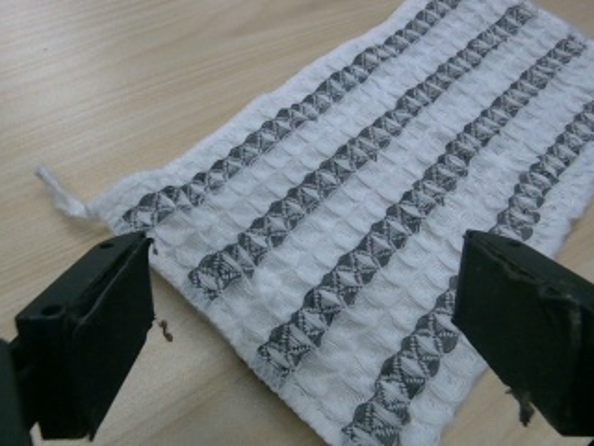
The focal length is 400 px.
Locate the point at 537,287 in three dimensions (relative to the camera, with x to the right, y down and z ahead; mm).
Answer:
(42, 11, 72)

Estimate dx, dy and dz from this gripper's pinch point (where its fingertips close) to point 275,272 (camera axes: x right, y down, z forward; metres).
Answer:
(-0.011, 0.012, 0.035)

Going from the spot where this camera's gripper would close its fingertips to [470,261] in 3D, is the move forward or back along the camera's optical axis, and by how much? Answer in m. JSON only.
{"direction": "back", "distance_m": 0.022}

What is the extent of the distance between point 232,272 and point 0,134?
0.124m

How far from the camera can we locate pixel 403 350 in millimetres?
137

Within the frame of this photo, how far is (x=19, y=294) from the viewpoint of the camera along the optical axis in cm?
13.2

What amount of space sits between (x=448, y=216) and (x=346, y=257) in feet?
0.162

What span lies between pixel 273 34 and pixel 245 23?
0.019 metres

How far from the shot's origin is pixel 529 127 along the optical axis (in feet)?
0.673

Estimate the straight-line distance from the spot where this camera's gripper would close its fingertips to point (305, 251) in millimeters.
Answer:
41

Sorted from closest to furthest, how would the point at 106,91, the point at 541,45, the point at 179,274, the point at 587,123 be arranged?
the point at 179,274
the point at 106,91
the point at 587,123
the point at 541,45

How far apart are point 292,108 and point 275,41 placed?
5.7 centimetres

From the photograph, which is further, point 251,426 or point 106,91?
point 106,91

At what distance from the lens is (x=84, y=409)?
0.212 ft

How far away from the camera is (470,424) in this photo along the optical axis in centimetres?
12.7

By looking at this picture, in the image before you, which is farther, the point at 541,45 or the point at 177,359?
the point at 541,45

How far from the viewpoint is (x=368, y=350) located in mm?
136

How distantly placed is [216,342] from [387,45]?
0.191 metres

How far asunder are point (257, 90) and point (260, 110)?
16mm

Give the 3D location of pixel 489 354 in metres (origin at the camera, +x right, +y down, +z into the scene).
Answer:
(0.040, 0.027, 0.086)

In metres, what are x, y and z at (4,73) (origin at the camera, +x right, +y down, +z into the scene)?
(-0.146, -0.075, 0.190)

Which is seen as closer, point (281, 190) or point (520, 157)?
point (281, 190)

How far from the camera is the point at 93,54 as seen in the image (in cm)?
20.4

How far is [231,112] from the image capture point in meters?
0.192

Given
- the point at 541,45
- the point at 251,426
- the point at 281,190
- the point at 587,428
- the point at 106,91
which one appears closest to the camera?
the point at 587,428

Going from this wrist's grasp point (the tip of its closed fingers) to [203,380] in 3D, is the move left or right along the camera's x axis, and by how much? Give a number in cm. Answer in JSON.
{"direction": "left", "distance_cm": 3.3}

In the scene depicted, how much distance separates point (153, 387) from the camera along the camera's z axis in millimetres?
121
